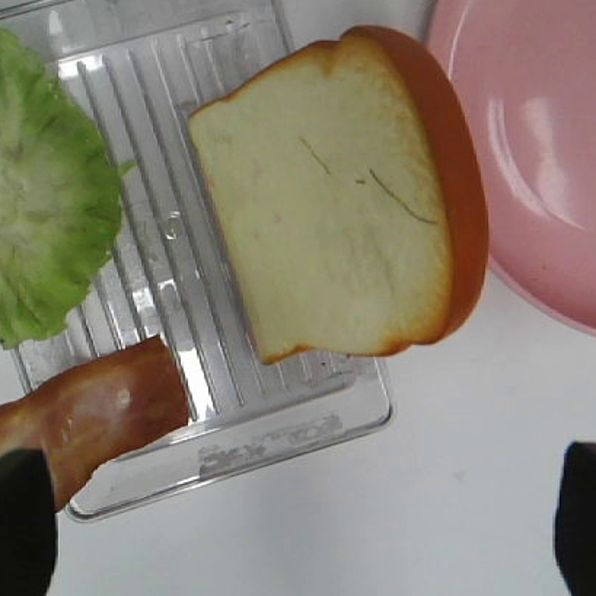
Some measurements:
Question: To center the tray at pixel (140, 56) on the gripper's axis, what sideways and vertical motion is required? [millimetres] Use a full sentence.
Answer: In its own frame, the gripper should go toward the tray by 67 mm left and 63 mm up.

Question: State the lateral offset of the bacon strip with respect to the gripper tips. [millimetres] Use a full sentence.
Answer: The arm's lateral step to align the jaws with the bacon strip is 82 mm left.

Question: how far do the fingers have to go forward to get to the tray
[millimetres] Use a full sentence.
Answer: Only counting the approach direction, the tray is forward of the fingertip plane by 228 mm.

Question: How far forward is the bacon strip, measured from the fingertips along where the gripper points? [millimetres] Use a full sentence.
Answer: Measured along the approach axis, the fingertips are short of the bacon strip by 171 mm.

